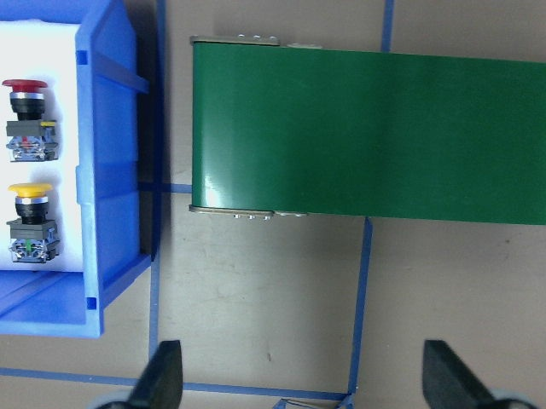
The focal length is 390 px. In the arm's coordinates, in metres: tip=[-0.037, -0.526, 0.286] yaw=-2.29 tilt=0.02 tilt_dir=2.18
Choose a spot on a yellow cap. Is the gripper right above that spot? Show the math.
Yellow cap: pixel (26, 189)
Where the gripper would land: (288, 224)
Gap right in the picture ≈ -0.262 m
Gap up in the picture ≈ 0.044 m
Picture right, in the arm's axes = (cos(yaw), sin(yaw)) = (cos(-2.29), sin(-2.29)) = (-0.659, -0.752)
Picture up, in the arm's axes = (-sin(yaw), cos(yaw)) = (0.752, -0.659)
Move = gap right × picture right + gap up × picture up = -0.262 × (-0.659, -0.752) + 0.044 × (0.752, -0.659) = (0.206, 0.168) m
New position = tip + move = (-0.037, -0.526) + (0.206, 0.168) = (0.169, -0.358) m
Distance to move = √(0.206² + 0.168²) = 0.266 m
Lined up (within 0.02 m)? 0.266 ≥ 0.02, so no
